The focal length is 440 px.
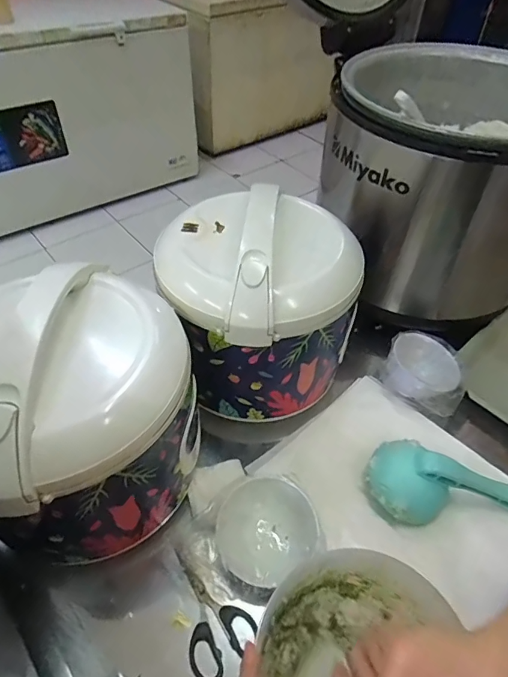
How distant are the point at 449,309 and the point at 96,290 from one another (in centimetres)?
61.0

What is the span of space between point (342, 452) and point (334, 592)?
18.3 centimetres

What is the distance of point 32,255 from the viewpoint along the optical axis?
7.466 ft

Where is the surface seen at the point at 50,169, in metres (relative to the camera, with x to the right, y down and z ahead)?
(-1.032, -0.858, 2.242)

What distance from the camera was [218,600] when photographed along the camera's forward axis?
1.522 feet

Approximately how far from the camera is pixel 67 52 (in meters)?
1.980

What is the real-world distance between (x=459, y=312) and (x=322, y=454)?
1.308 feet

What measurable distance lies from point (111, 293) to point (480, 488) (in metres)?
0.462

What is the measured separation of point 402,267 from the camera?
0.728 meters

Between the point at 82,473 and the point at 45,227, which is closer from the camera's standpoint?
the point at 82,473

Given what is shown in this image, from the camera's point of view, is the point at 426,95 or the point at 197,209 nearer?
the point at 197,209

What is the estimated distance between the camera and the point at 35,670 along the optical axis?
412 millimetres

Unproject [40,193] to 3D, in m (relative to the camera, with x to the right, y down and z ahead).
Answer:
(-1.086, -0.738, 2.245)

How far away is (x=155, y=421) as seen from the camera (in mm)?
382

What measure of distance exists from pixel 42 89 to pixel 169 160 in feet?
2.408

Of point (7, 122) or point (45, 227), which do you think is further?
point (45, 227)

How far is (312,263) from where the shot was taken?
573 mm

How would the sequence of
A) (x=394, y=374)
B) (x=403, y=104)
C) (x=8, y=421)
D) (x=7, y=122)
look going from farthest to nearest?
(x=7, y=122) → (x=394, y=374) → (x=403, y=104) → (x=8, y=421)

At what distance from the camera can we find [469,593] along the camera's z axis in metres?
0.475

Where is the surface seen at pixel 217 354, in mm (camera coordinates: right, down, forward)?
(-42, 18, 498)

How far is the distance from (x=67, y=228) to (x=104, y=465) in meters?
2.326

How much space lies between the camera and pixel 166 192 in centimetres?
267.4

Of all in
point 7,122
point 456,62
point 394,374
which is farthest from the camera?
point 7,122
